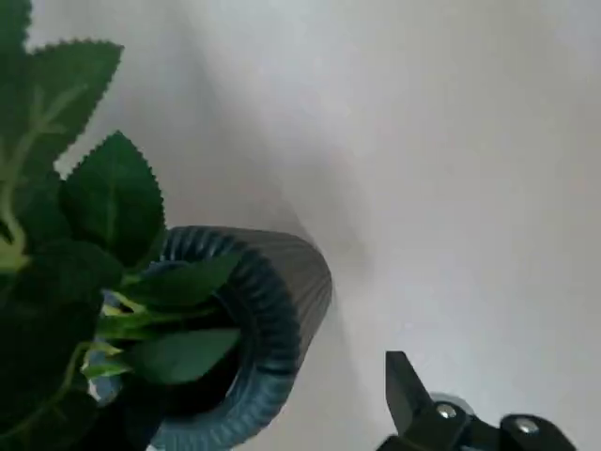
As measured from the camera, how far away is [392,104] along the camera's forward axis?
32.2 cm

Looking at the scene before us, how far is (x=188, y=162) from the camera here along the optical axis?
349mm

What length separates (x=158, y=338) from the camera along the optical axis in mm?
127

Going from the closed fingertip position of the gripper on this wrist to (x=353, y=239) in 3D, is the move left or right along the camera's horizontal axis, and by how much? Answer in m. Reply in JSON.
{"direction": "right", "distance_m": 0.055}

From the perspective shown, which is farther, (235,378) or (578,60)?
(578,60)

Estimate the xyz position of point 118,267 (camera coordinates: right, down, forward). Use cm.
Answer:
(-5.7, 1.3, 11.4)

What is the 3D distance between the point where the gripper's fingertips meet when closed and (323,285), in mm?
127

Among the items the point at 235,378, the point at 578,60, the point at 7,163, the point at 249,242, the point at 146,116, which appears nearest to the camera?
the point at 7,163

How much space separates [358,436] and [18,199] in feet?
1.051

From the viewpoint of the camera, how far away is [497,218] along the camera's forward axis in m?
0.307

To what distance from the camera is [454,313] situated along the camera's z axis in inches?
12.20

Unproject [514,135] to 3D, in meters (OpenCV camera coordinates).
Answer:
(0.180, -0.077, 0.306)

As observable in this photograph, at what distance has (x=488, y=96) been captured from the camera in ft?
1.017

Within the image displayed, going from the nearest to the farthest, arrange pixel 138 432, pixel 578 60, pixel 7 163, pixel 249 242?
pixel 7 163 < pixel 138 432 < pixel 249 242 < pixel 578 60

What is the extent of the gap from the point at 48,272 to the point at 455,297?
296mm

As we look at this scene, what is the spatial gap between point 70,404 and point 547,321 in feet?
1.099

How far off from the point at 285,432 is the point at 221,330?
23.9 centimetres

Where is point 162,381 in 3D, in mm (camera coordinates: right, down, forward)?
(-49, 55, 128)

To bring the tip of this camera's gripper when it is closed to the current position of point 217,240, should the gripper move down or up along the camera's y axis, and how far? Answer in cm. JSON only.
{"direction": "up", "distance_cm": 4.8}

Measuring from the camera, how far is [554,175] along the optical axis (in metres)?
0.301

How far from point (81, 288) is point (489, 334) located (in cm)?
30.9

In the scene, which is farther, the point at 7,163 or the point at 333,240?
the point at 333,240

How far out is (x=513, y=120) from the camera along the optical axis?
0.306 meters

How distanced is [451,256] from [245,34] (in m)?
0.279

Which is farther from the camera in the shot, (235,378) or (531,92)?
(531,92)

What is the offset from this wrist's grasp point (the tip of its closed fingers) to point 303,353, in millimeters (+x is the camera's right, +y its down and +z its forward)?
(10, 6, 17)

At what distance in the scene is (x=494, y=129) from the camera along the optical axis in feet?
1.012
